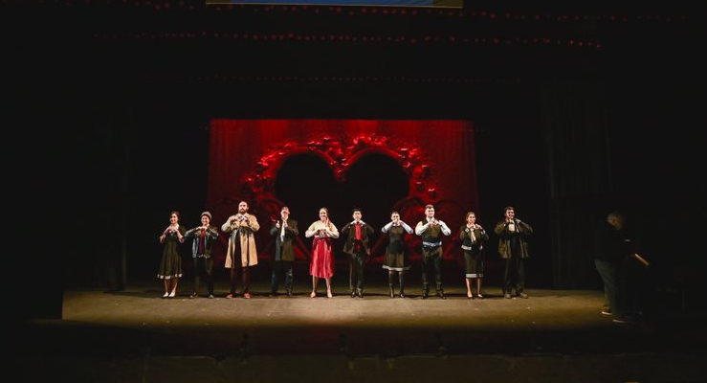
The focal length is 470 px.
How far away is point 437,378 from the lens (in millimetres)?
3309

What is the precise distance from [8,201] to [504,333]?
5296 mm

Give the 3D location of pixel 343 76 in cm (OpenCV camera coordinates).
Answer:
(-16, -188, 763)

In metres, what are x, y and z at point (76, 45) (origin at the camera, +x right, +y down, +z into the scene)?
(-3.70, -1.95, 6.25)

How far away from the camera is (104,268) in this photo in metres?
7.49

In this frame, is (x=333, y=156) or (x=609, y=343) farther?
(x=333, y=156)

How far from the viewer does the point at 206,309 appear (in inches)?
230

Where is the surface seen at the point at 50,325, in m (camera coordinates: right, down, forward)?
(-3.12, 1.37, 4.82)

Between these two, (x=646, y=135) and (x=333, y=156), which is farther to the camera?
(x=333, y=156)

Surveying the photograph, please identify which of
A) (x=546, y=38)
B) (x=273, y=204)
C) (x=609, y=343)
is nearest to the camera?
(x=609, y=343)

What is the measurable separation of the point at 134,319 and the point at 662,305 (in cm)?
640

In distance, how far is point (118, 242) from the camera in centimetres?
752

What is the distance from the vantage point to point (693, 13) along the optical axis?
581 cm

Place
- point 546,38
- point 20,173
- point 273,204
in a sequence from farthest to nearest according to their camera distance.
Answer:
point 273,204 → point 546,38 → point 20,173

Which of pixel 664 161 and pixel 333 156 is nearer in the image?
pixel 664 161

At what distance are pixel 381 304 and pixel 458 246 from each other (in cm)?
338

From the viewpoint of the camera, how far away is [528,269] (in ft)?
30.6

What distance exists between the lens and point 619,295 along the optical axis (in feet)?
16.8

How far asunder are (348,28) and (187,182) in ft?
15.9

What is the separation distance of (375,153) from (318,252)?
10.4ft

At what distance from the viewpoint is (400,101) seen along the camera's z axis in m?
8.64

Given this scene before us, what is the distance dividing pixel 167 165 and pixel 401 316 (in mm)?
6057

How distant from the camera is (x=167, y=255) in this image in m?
6.86
